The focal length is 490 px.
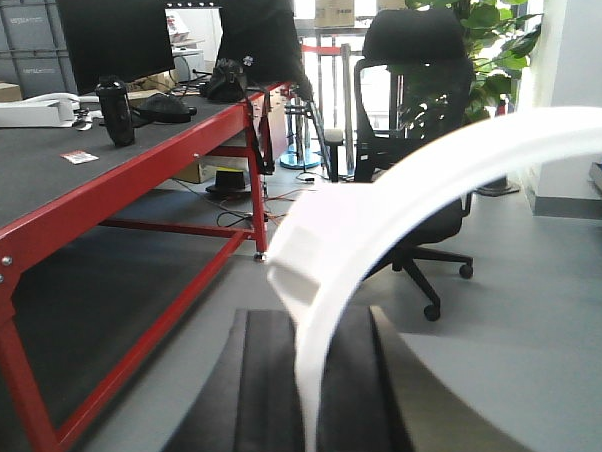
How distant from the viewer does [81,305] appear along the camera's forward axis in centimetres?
211.8

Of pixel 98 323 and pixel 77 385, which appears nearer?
pixel 77 385

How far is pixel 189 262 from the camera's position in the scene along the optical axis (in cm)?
239.3

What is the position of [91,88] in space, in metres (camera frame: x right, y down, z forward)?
(-0.670, -0.441, 1.581)

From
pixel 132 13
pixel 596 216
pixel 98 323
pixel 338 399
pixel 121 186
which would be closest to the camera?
pixel 338 399

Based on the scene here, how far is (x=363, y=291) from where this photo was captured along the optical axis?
2061 millimetres

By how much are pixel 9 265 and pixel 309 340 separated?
109.4 cm

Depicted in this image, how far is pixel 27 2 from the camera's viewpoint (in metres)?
2.047

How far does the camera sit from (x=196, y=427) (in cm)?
7.4

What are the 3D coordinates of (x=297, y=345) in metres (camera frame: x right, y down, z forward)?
(-0.001, 0.021, 0.088)

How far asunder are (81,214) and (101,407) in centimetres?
73.7

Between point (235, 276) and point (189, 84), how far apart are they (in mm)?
968

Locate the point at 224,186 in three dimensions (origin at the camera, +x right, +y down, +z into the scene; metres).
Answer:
(-0.479, -0.247, 3.071)

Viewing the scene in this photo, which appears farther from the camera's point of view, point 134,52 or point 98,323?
point 98,323

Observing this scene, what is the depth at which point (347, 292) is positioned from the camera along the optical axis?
0.273 ft

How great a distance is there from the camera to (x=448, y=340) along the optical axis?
1.775 meters

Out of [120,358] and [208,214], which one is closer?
[120,358]

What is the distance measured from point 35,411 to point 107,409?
51.1cm

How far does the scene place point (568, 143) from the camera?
0.083 m

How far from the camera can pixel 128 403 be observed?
161.1cm

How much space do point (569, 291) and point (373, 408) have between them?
219.8 centimetres

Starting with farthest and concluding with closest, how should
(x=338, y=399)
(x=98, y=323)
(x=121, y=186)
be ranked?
1. (x=98, y=323)
2. (x=121, y=186)
3. (x=338, y=399)

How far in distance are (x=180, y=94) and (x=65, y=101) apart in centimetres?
52.6
